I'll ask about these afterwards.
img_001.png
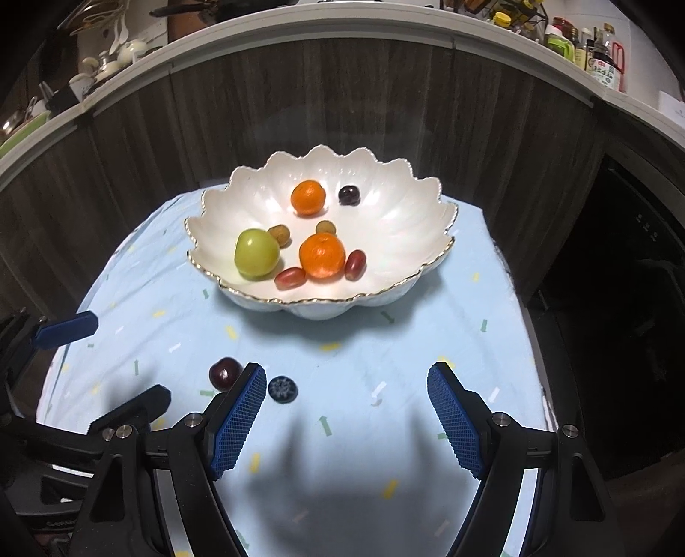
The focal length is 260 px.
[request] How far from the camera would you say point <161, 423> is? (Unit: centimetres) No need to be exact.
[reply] Approximately 16cm.
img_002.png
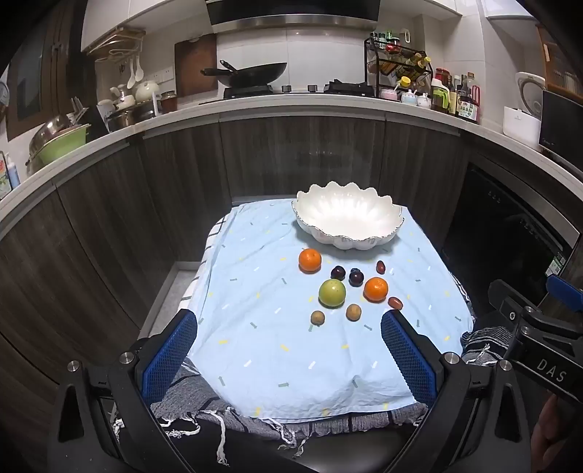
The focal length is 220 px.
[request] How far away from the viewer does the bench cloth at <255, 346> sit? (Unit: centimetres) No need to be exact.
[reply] Approximately 32cm.
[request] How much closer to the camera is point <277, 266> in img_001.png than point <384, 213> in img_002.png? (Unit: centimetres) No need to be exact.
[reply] 30cm.
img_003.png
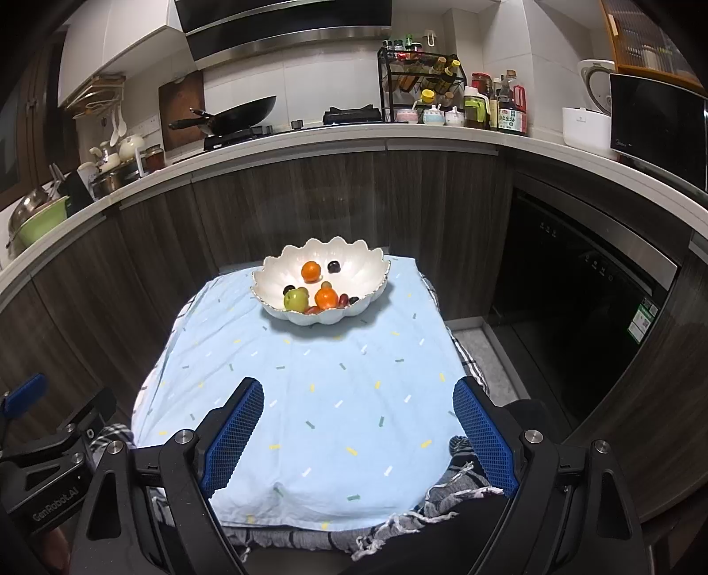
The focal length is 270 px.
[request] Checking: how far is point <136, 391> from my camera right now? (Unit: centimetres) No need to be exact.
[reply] Approximately 73cm.
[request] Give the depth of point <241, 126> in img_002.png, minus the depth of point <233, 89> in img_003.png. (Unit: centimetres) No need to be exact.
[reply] -19cm.
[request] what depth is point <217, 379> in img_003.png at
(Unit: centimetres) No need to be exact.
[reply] Approximately 40cm.
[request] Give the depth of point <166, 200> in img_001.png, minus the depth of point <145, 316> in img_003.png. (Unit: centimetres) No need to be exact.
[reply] -25cm.
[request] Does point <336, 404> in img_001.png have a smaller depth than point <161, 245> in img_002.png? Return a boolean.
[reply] True
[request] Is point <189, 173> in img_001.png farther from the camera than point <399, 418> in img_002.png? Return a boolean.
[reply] True
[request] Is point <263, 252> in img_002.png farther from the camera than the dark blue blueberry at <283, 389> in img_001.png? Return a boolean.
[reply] True
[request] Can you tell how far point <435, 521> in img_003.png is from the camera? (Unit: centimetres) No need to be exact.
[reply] Approximately 18cm.
